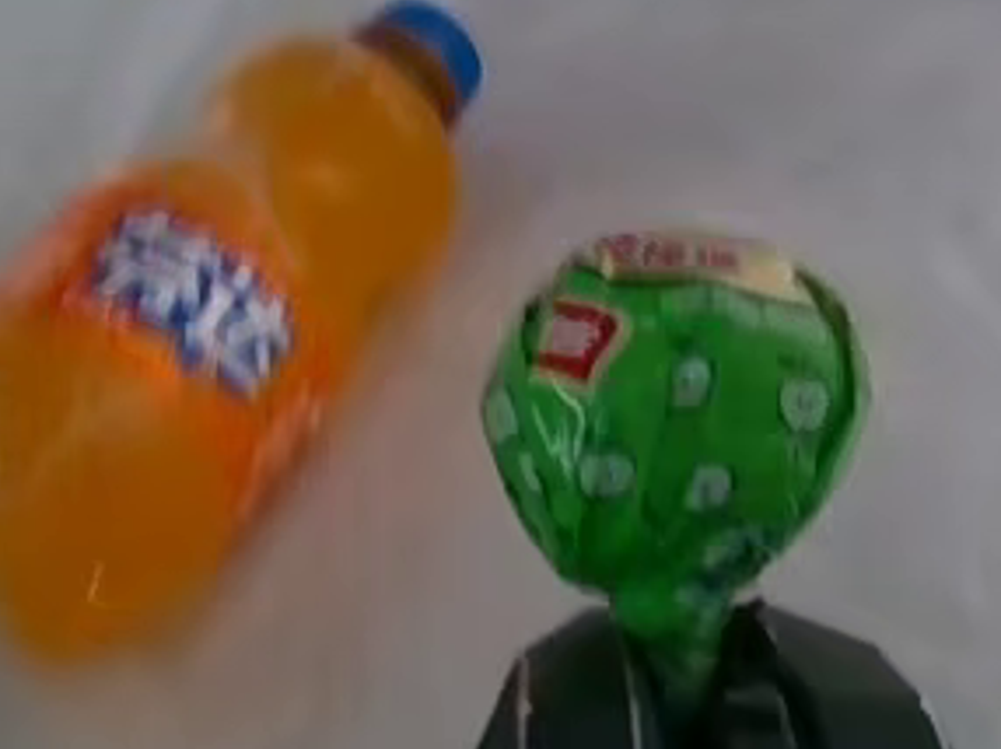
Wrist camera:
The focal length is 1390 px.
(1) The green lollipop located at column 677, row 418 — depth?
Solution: 3.2in
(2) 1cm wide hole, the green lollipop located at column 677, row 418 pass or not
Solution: no
